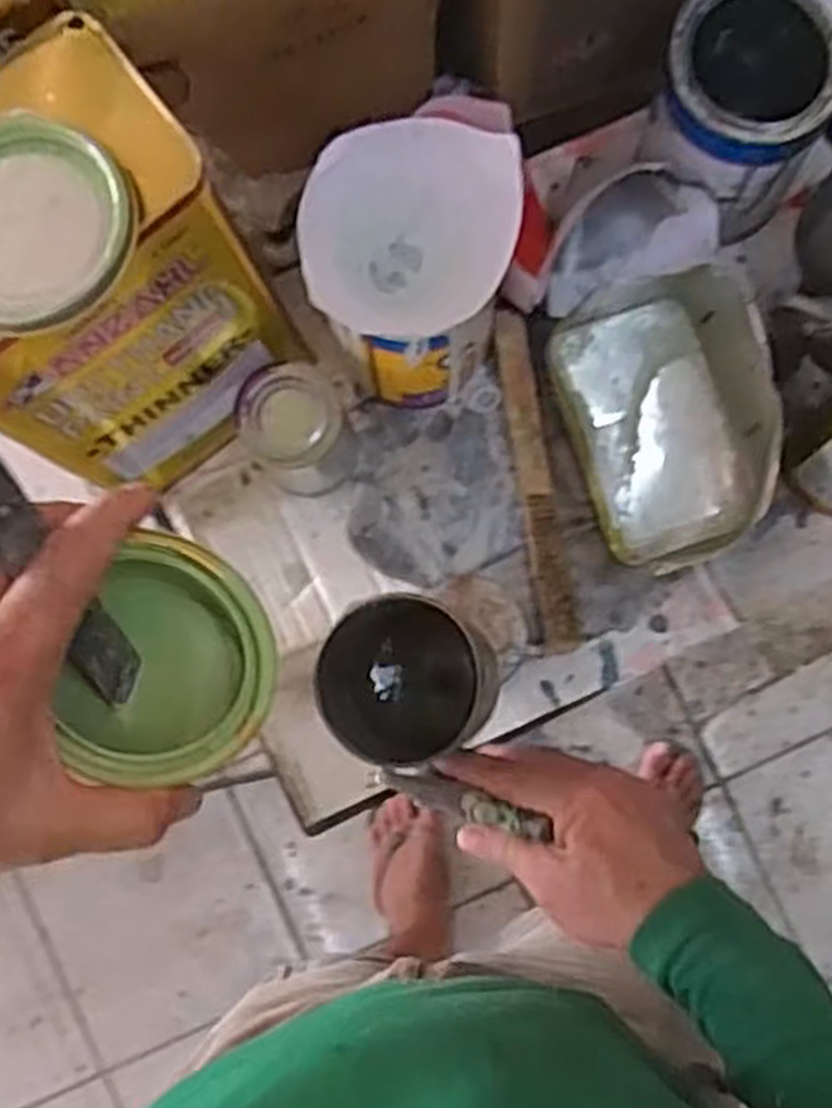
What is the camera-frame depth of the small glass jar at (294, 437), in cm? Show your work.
Edges: (296, 362), (297, 496)
True size across the line of sight: about 8.6 cm
Size in the image = sqrt((297 - 296)^2 + (496 - 362)^2) = 134 px
Focal length: about 1020 px
Depth = focal length * true size / size in the image = 1020 * 8.6 / 134 = 65.5 cm
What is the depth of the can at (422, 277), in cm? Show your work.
Edges: (415, 114), (415, 406)
True size across the line of sight: about 17.4 cm
Size in the image = 406 - 114 = 292 px
Depth = focal length * true size / size in the image = 1020 * 17.4 / 292 = 60.8 cm
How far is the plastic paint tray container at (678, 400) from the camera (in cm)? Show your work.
Edges: (633, 284), (721, 550)
True size across the line of sight: about 18.0 cm
Size in the image = sqrt((721 - 633)^2 + (550 - 284)^2) = 280 px
Depth = focal length * true size / size in the image = 1020 * 18.0 / 280 = 65.6 cm
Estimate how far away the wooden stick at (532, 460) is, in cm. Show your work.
Edges: (506, 307), (562, 651)
True size across the line of sight: about 23.2 cm
Size in the image = sqrt((562 - 506)^2 + (651 - 307)^2) = 349 px
Depth = focal length * true size / size in the image = 1020 * 23.2 / 349 = 67.8 cm
